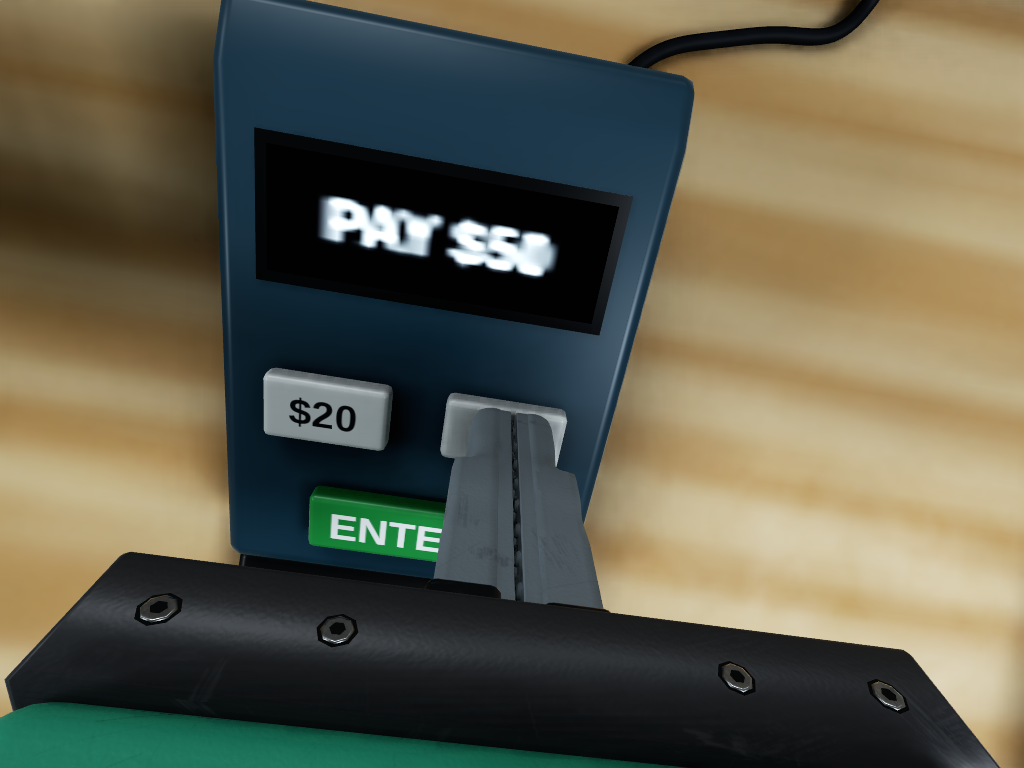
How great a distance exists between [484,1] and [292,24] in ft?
0.38

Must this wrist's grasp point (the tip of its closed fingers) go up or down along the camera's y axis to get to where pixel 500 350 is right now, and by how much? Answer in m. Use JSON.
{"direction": "up", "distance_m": 0.026}

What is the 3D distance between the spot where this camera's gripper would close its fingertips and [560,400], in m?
0.02

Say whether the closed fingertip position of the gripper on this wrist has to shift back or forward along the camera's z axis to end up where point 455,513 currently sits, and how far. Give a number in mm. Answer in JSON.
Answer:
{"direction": "back", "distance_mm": 53}

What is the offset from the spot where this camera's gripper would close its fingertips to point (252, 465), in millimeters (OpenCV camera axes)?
(-81, 9, 10)

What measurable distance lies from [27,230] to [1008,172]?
1.299 feet

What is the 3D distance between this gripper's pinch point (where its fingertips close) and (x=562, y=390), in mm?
22

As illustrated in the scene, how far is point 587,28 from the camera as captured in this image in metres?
0.22

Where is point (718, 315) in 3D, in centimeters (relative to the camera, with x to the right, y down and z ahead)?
(8.5, -2.8, 22.7)

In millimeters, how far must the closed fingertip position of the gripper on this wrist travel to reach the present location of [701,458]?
104

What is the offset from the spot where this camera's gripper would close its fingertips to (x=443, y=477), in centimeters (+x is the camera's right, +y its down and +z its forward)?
(-2.1, 1.3, 1.2)

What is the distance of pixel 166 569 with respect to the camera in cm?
7.0

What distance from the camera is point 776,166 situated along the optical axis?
0.23 meters

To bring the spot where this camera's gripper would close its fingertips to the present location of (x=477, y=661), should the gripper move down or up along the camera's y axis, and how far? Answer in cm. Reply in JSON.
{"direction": "down", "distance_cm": 1.6}

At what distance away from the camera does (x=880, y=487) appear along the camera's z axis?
0.769ft

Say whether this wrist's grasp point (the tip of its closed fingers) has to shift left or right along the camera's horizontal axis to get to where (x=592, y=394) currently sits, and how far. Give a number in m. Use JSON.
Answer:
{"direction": "right", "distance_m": 0.025}

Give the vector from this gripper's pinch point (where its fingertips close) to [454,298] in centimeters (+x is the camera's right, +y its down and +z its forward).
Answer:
(-1.5, -4.0, -1.2)

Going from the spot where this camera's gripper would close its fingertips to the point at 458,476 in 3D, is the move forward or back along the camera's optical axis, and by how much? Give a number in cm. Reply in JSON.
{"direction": "back", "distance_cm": 4.1}

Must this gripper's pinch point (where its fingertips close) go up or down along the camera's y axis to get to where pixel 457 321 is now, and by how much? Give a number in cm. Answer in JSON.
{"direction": "up", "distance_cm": 3.4}

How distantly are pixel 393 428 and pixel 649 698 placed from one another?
119 millimetres
